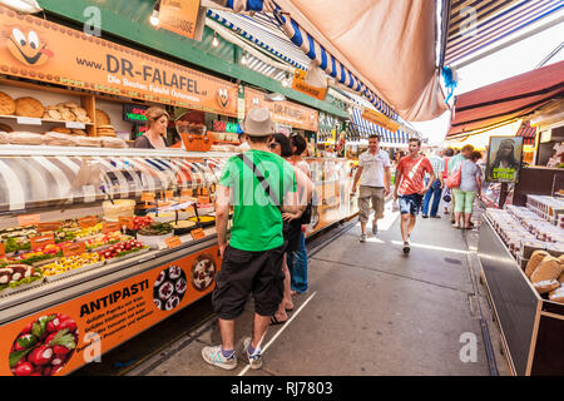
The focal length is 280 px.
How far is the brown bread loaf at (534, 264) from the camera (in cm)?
214.9
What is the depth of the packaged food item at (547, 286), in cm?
188.7
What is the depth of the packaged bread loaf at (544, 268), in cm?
195.0
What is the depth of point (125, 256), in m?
2.375
